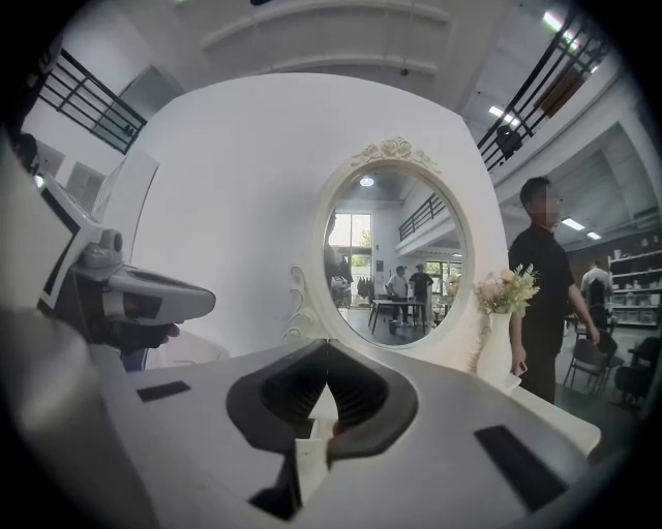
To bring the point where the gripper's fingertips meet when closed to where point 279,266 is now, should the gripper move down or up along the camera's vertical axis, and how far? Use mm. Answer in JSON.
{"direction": "up", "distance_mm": 42}

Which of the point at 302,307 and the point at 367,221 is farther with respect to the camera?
the point at 367,221

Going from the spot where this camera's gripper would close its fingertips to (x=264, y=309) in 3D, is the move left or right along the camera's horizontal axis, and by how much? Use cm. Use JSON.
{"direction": "left", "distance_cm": 20.5}

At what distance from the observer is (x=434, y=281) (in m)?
0.48

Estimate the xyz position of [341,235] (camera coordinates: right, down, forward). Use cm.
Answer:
(3.3, -8.2, 46.1)

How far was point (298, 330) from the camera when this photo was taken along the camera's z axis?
1.307ft

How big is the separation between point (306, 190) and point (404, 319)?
0.53 metres

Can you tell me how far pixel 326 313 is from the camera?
1.263 feet

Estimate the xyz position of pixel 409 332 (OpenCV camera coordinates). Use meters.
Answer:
(0.246, 0.220, 0.439)

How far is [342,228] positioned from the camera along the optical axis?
1.519 ft

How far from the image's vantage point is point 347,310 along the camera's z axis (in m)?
0.43

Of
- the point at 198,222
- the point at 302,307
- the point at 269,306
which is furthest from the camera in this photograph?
the point at 198,222

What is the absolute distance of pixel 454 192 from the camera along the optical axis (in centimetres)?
40.4

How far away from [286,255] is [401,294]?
394 mm

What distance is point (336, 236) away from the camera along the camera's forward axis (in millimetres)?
456

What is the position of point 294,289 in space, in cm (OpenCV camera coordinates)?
(-9.7, 7.2, 40.3)

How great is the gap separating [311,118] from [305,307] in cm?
76.5

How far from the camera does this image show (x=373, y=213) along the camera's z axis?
48.4 centimetres

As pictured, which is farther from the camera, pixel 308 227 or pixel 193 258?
pixel 193 258

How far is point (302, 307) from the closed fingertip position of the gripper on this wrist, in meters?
0.31

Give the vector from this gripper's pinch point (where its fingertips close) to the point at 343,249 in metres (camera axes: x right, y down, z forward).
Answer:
(0.046, -0.092, 0.354)

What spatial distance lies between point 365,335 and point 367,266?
0.21 meters

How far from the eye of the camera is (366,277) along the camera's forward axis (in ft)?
1.55

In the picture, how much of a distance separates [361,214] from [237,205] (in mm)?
450

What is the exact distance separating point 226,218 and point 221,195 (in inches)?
4.37

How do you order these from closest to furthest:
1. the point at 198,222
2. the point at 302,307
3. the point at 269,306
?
the point at 302,307, the point at 269,306, the point at 198,222
